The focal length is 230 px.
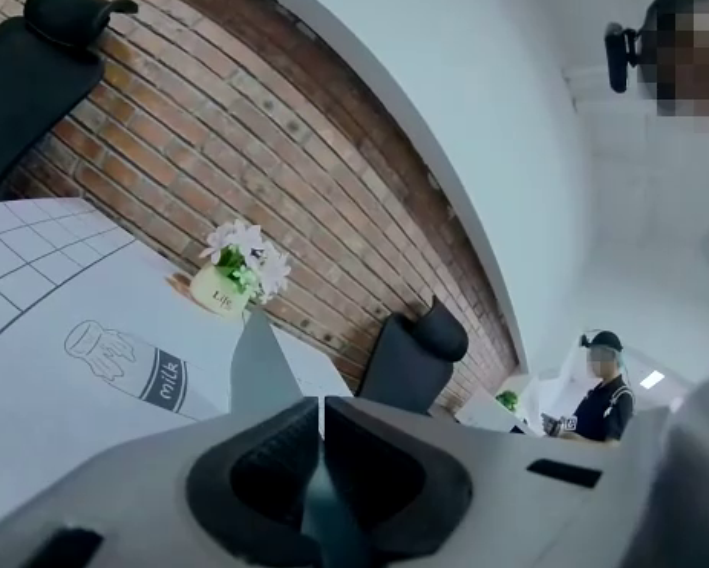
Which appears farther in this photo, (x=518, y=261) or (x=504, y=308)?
(x=504, y=308)

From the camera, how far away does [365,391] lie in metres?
0.733

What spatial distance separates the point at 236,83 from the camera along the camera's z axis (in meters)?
0.407

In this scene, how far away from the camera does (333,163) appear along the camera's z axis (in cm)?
59.8

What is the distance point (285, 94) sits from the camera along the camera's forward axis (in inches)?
18.65

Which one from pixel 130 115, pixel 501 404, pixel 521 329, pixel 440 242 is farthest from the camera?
pixel 521 329

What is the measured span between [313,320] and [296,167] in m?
0.463

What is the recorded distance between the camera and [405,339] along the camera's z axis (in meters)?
0.815

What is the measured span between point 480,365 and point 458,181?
4.358 feet

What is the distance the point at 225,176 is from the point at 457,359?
1078 millimetres

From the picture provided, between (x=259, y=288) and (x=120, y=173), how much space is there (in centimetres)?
45.8

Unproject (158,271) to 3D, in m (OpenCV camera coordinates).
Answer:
(-0.381, -0.024, 0.354)

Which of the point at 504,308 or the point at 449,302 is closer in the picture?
the point at 449,302

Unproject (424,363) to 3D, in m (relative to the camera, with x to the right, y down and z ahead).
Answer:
(0.286, 0.316, 0.894)

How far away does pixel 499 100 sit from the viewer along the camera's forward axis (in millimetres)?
652

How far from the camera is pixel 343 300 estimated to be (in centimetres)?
76.2

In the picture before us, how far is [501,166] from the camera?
2.446 ft

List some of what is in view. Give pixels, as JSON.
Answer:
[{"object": "leaf", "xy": [261, 366]}, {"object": "cap", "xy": [607, 340]}]
